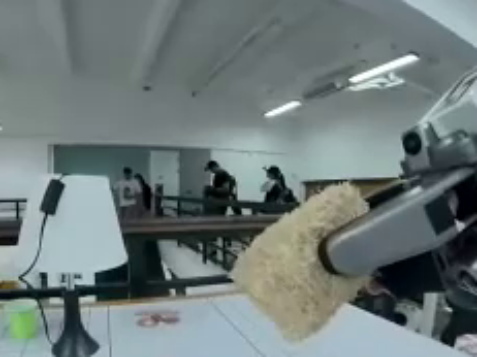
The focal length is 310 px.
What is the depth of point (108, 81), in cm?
586.6
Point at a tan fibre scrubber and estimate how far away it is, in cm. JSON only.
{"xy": [279, 273], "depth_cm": 17.7}
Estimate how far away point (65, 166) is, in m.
5.914
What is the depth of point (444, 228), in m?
0.152
